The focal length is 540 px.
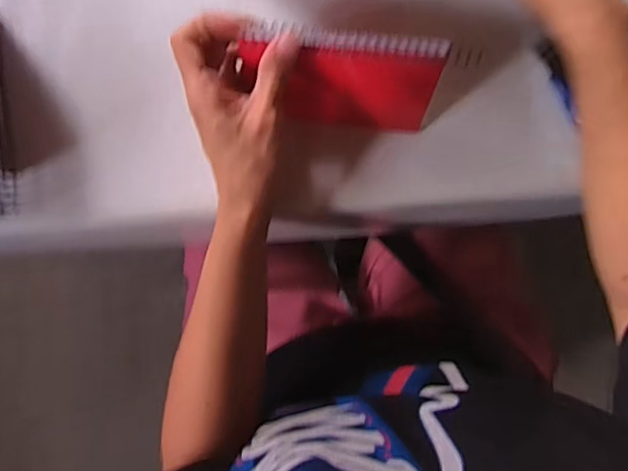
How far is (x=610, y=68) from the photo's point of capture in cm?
32.2

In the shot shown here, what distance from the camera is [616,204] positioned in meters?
0.34

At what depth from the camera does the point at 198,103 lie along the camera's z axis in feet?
1.09

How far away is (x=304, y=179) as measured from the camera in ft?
1.31

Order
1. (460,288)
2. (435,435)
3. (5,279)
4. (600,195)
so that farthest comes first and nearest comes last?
(5,279) → (460,288) → (600,195) → (435,435)

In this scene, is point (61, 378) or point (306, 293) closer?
point (306, 293)

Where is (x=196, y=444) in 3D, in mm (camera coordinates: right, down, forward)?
(-80, 143, 370)

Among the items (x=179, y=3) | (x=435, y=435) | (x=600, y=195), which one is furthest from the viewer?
(x=179, y=3)

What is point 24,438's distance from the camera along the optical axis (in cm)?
120.0

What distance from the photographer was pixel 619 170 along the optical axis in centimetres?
33.9

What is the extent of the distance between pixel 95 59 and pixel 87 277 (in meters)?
0.90

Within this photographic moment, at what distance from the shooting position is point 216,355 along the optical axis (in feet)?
1.21

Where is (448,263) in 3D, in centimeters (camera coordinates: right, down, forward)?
(13.7, 2.8, 54.4)

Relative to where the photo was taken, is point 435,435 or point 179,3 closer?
point 435,435

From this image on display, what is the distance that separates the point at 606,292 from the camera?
367 millimetres

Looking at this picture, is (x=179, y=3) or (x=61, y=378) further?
(x=61, y=378)

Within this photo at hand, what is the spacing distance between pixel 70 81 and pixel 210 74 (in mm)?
139

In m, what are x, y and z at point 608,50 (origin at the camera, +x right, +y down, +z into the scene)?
(0.177, -0.111, 0.319)

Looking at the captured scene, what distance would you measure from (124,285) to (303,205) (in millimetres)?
949

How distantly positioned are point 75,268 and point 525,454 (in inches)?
40.92

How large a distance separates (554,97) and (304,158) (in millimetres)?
198

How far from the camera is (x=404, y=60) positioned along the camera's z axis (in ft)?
1.12

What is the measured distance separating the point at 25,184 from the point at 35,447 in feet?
3.41
